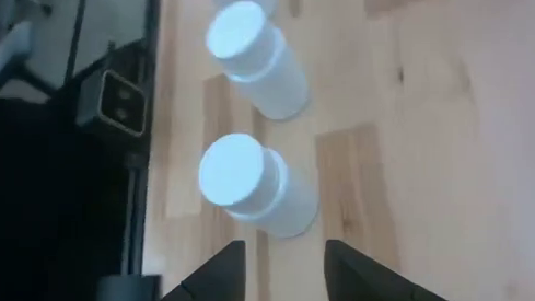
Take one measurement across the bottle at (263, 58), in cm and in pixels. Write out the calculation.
Real size ≈ 3.7 cm
Edges: (230, 81), (285, 44)
Size in the image = √((285 − 230)² + (81 − 44)²) = 66 px
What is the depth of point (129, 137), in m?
0.28
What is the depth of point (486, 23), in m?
0.20
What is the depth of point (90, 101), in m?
0.26
